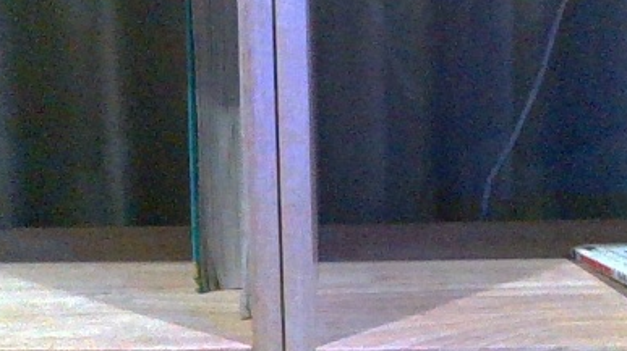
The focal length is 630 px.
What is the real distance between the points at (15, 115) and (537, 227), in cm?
63.7
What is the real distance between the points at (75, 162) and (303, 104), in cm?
46.6
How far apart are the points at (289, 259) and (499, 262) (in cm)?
22.4
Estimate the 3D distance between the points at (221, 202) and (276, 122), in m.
0.131
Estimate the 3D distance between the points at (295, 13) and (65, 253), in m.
0.423
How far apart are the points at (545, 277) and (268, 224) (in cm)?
26.8
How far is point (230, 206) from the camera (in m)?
0.468
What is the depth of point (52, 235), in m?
0.697
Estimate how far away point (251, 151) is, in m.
0.381
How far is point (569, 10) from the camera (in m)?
0.682
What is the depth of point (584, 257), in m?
0.525
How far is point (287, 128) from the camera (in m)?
0.367
